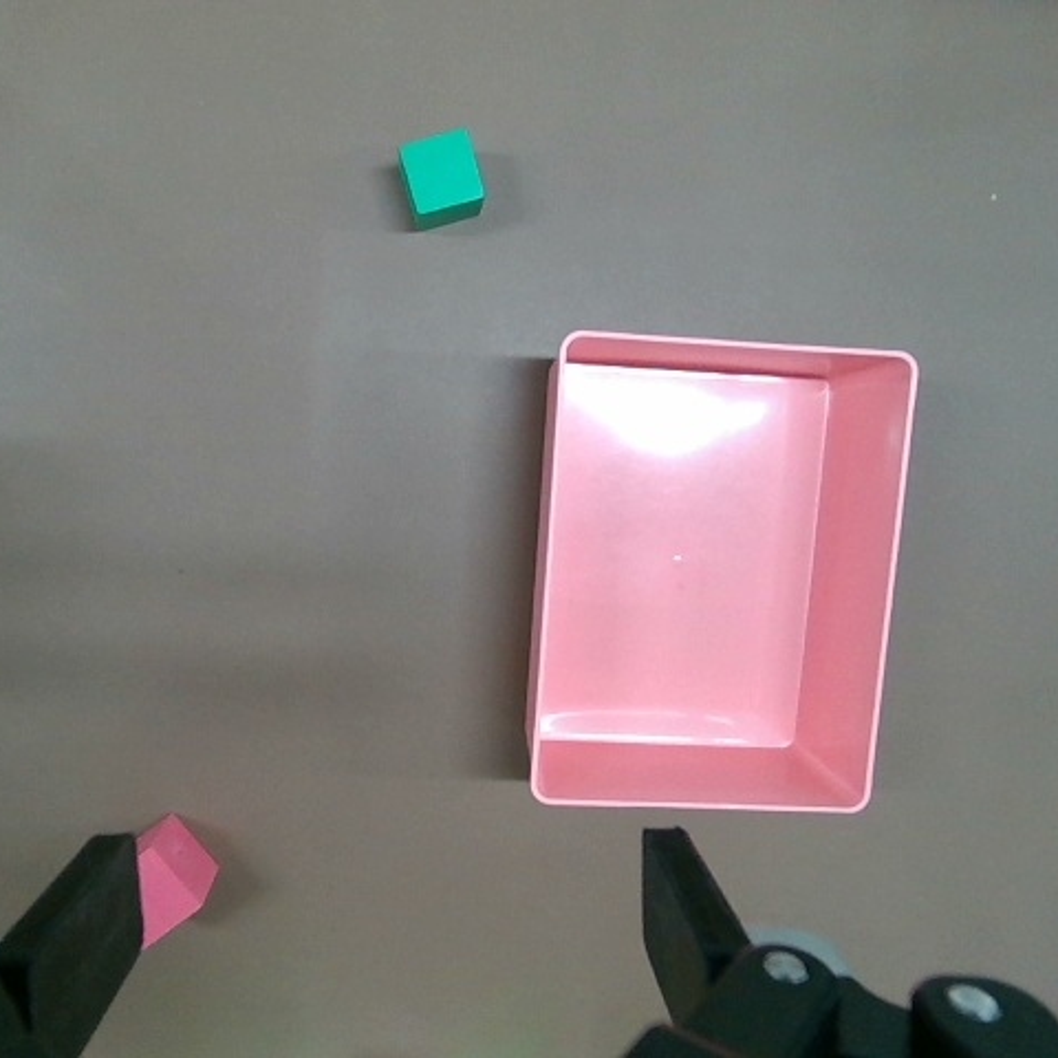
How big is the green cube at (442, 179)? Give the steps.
Physical span ≈ 5.7 cm
Edge pixels: (432, 137), (453, 220)
Span in the image = √((453 − 432)² + (220 − 137)²) = 86 px
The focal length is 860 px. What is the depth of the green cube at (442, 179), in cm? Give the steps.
Distance = focal length × physical span / span in the image = 860 × 5.7 / 86 = 57.0 cm
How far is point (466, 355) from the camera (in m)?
0.65
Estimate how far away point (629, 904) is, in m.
0.70
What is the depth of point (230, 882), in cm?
69.1
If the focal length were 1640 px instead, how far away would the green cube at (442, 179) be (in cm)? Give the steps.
Distance = focal length × physical span / span in the image = 1640 × 5.7 / 86 = 108.7 cm
